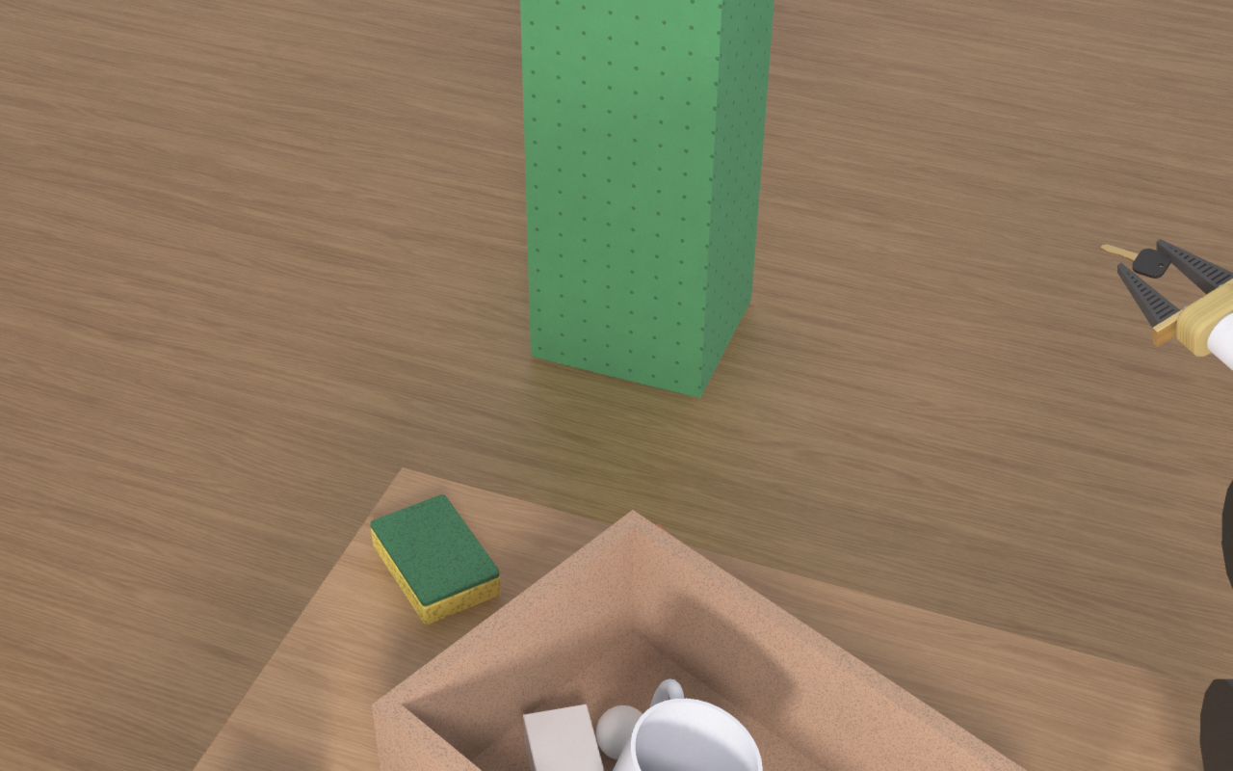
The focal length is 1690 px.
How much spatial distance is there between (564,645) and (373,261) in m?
1.768

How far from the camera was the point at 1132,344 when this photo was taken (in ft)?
9.176

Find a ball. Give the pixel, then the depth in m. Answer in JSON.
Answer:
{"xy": [616, 729], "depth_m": 1.231}

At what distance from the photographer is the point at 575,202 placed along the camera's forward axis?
2525 millimetres

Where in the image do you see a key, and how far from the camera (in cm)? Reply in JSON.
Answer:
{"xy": [1143, 260], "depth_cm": 141.0}

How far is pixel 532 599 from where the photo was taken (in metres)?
1.218

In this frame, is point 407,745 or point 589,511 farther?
point 589,511

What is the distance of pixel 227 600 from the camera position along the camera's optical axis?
2.343 m

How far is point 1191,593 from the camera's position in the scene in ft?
7.781

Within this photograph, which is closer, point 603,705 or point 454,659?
point 454,659

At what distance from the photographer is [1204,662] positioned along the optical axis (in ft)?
7.464

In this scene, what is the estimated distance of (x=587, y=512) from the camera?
8.146 feet

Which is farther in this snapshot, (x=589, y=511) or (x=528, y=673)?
(x=589, y=511)

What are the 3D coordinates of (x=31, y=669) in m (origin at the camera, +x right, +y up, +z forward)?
(-0.777, -0.377, 2.246)

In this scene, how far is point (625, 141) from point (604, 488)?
0.514m

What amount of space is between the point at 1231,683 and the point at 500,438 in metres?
1.611

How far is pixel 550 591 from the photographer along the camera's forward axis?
4.018ft

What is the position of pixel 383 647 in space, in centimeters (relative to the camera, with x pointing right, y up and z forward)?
(-18.4, -20.7, 134.0)

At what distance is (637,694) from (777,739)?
0.113 metres
